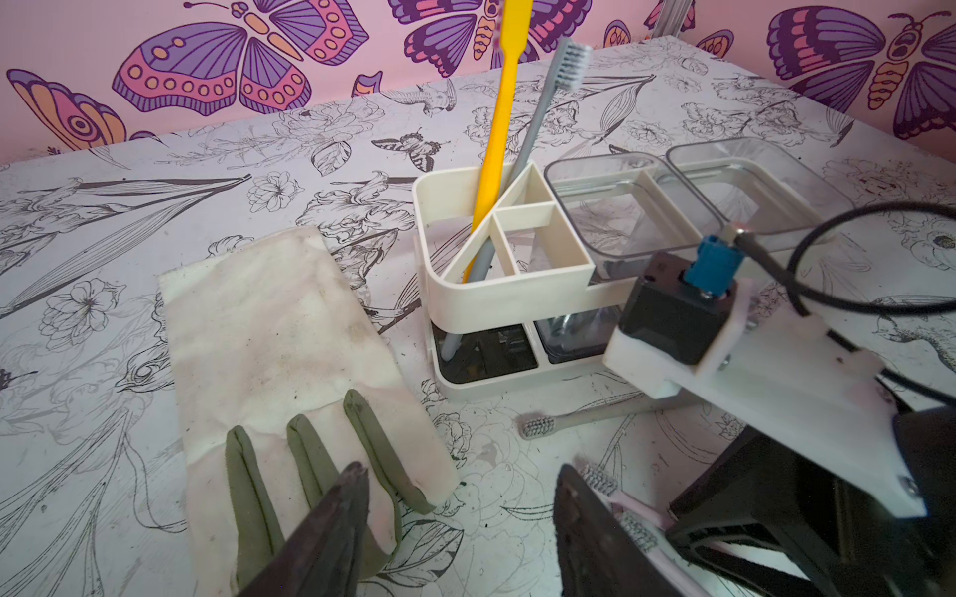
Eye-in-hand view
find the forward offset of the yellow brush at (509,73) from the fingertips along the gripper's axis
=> 120 mm.
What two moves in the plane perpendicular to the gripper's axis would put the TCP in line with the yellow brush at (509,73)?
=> 22 mm right, 103 mm up.
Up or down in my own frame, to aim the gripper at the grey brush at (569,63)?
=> Up.
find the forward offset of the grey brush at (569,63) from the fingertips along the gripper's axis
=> 134 mm.
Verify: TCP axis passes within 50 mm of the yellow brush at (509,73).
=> No.
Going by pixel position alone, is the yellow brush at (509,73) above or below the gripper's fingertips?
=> Above.
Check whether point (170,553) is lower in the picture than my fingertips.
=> Yes.
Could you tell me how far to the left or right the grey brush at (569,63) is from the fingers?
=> 53 mm right.
